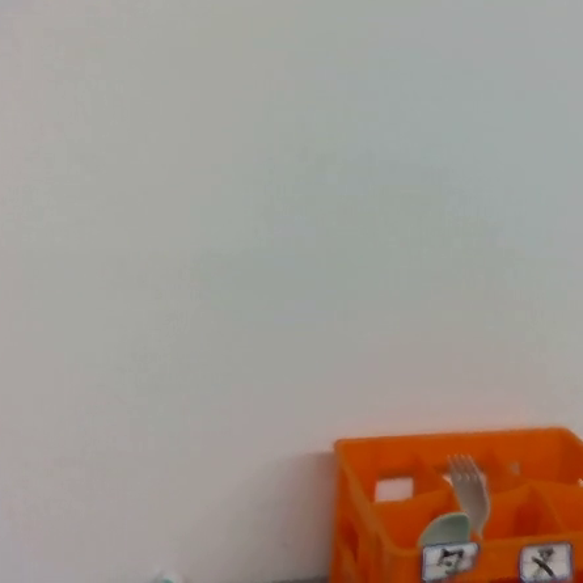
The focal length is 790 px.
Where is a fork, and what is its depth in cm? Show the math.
Position in the image: (467, 489)
Opposite edges: (456, 499), (488, 487)
Apparent size = sqrt((488 - 456)**2 + (499 - 487)**2) = 34 px
Physical size ~ 2.3 cm
Distance = focal length * physical size / apparent size = 790 * 2.3 / 34 = 53.4 cm
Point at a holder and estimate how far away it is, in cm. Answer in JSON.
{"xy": [392, 531], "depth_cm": 52.7}
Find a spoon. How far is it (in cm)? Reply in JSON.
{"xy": [444, 531], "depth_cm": 50.0}
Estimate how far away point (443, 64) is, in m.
0.543
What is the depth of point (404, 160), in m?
0.552
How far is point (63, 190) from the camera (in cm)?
49.7
